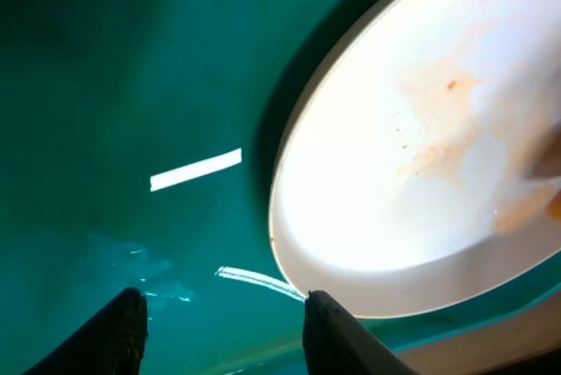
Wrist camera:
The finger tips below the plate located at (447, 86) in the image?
yes
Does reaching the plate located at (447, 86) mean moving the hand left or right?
right
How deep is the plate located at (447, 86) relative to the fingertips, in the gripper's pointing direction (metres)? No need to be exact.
0.08
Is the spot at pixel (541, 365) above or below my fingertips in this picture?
below
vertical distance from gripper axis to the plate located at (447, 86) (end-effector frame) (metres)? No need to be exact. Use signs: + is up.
0.04
